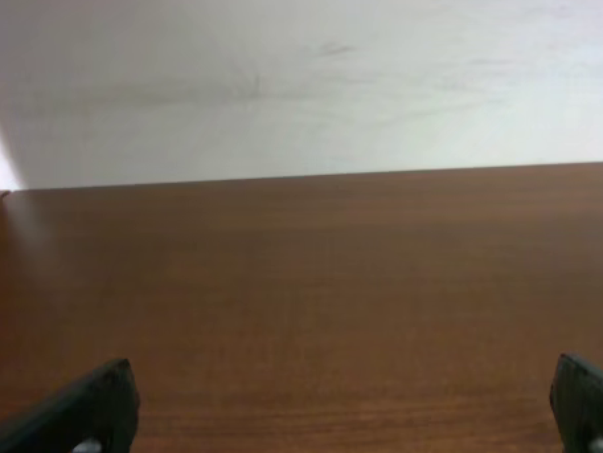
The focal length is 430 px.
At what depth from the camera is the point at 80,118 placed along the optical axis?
64.4 cm

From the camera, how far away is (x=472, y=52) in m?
0.52

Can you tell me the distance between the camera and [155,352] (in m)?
0.36

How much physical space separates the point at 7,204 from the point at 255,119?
1.277 ft

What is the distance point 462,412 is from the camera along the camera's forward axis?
0.27m

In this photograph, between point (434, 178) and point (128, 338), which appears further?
point (434, 178)

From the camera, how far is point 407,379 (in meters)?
0.30

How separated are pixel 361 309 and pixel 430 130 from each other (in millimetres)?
318

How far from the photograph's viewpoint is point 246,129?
2.019 ft

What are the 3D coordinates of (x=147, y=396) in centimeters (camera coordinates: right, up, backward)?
(-11.0, -12.2, -32.1)

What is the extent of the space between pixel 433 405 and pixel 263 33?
1.558ft

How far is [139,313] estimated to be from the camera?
1.338 feet

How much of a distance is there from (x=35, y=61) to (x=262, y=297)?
47.9 centimetres

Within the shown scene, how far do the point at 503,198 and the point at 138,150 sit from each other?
1.685ft

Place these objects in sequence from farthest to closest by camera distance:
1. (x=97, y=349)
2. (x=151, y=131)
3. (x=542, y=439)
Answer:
(x=151, y=131) → (x=97, y=349) → (x=542, y=439)

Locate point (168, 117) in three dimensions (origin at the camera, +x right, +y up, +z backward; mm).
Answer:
(-184, 153, -624)

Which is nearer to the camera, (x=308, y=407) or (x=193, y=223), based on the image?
(x=308, y=407)

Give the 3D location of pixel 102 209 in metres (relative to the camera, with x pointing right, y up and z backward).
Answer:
(-0.269, 0.023, -0.616)

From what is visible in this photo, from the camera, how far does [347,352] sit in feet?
1.08

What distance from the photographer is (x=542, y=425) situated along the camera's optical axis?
0.25 m

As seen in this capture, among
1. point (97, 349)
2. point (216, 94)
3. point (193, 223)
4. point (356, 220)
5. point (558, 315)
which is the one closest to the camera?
point (558, 315)

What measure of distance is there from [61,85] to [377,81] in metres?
0.43

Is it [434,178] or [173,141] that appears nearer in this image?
[434,178]
